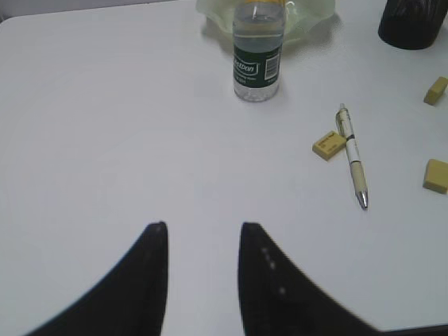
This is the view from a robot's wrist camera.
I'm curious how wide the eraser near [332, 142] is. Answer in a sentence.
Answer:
The span of the eraser near [332, 142] from edge to edge is 0.022 m.
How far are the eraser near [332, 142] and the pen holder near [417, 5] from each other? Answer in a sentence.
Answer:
The 3D distance between the eraser near [332, 142] and the pen holder near [417, 5] comes to 0.236 m.
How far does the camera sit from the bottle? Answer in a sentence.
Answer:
The bottle has a depth from the camera of 0.427 m.
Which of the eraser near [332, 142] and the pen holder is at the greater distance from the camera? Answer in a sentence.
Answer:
Between the eraser near [332, 142] and the pen holder, the object deeper in the scene is the pen holder.
